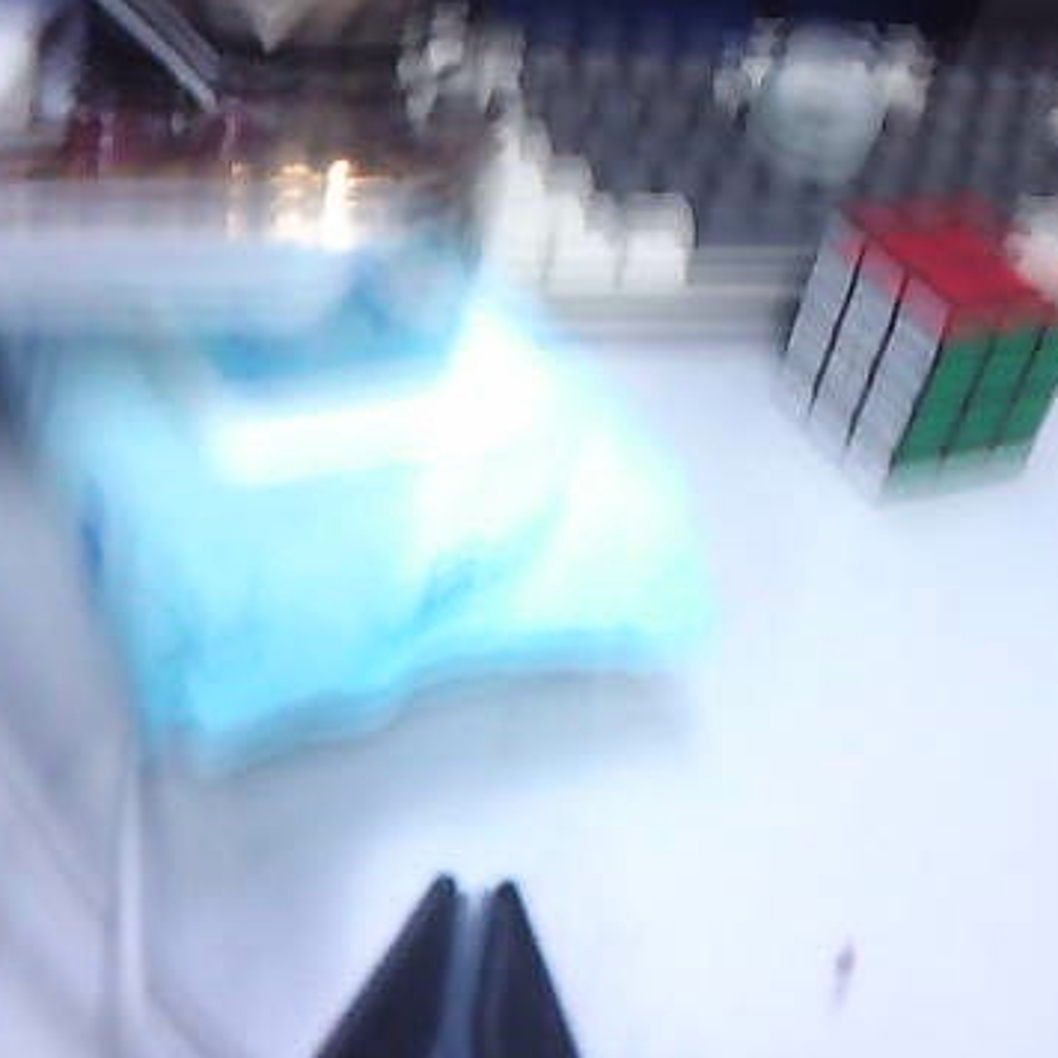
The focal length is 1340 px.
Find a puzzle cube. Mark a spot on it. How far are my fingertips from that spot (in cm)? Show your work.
Where the fingertips would meet: at (472, 895), depth ≈ 9.5 cm
Puzzle cube: at (925, 358), depth ≈ 35.7 cm
Forward = object depth - fingertip depth = 35.7 - 9.5 = 26.2 cm
Right of the fingertips ≈ 9.4 cm
Down from the fingertips ≈ -3.7 cm
Straight-line distance = √(forward² + right² + down²) = √(26.2² + 9.4² + (-3.7)²) = 28.1 cm
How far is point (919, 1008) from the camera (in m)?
0.245
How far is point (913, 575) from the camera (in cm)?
34.8
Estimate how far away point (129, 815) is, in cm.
24.8
